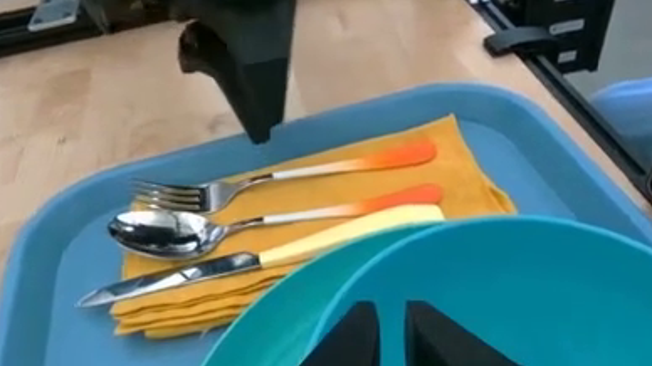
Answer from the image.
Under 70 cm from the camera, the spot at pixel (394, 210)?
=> yep
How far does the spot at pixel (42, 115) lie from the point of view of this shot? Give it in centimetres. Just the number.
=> 48.9
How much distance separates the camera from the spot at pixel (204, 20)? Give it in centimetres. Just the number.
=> 29.2
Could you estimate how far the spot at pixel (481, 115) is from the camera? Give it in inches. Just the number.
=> 15.5
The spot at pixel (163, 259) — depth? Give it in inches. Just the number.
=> 12.5
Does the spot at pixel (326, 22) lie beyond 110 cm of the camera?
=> nope
